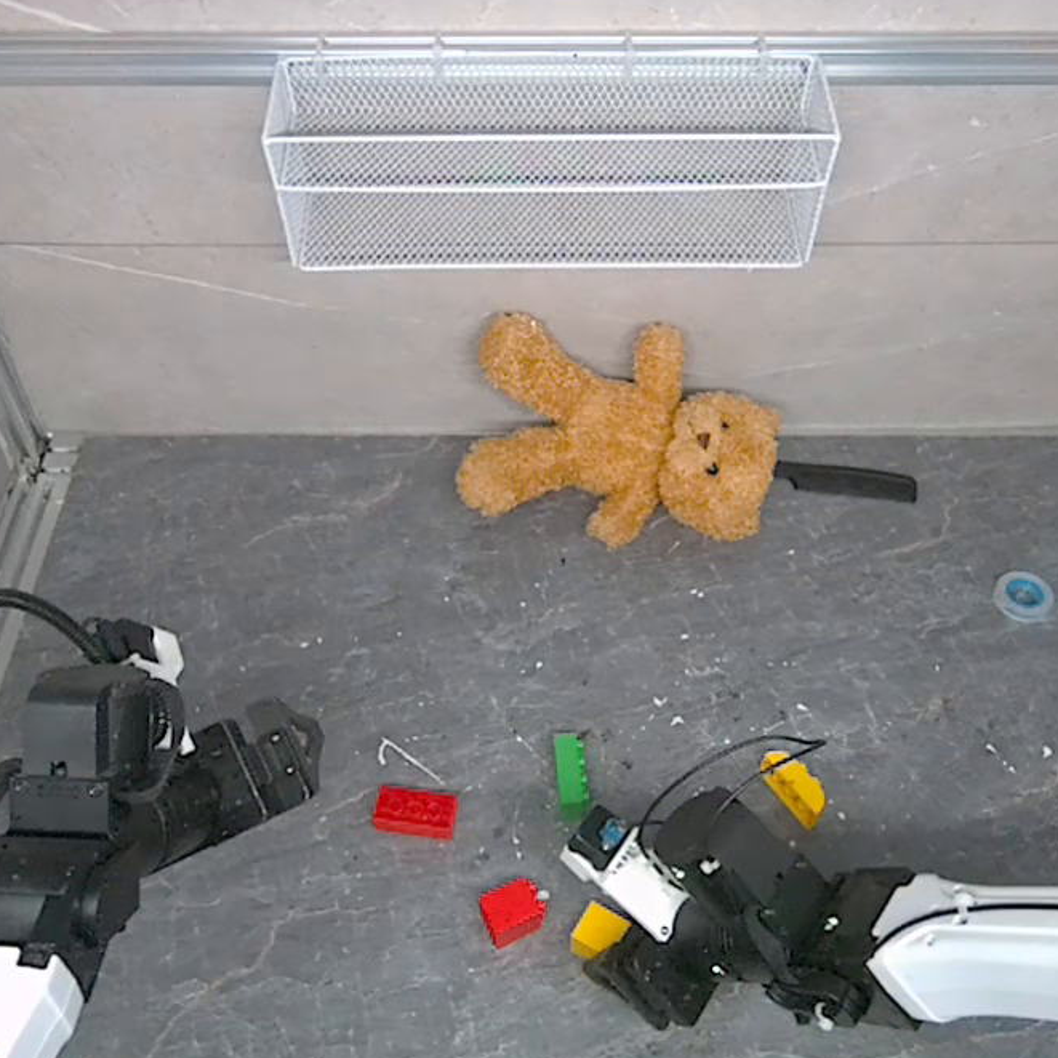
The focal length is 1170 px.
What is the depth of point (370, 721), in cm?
102.0
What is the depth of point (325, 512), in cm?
117.3
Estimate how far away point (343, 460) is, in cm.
121.6
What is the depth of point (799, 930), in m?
0.69
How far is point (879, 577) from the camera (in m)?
1.12
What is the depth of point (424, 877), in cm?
92.8
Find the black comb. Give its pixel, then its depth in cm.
(857, 482), 119.6 cm
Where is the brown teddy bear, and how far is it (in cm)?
(641, 444), 113.4 cm
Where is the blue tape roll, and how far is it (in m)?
(1023, 597), 1.103 m
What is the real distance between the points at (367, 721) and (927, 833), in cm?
48.1
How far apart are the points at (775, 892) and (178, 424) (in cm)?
83.7
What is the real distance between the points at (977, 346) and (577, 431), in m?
0.42
